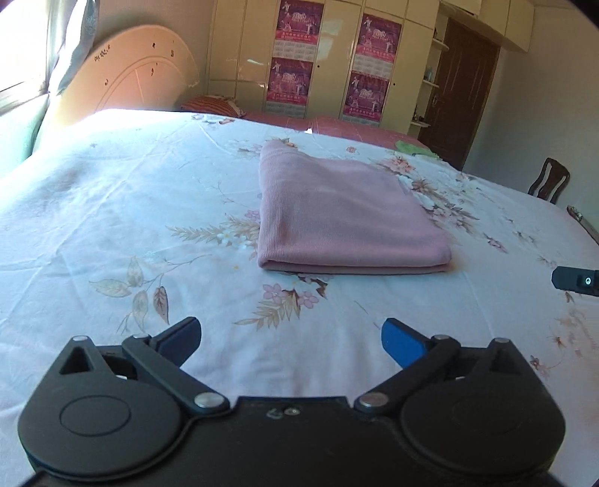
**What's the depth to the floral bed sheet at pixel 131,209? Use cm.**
32.5

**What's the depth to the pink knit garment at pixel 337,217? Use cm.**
32.7

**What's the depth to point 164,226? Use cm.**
31.2

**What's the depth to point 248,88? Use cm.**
227.1

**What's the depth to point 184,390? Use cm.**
6.4

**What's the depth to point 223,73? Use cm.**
214.8

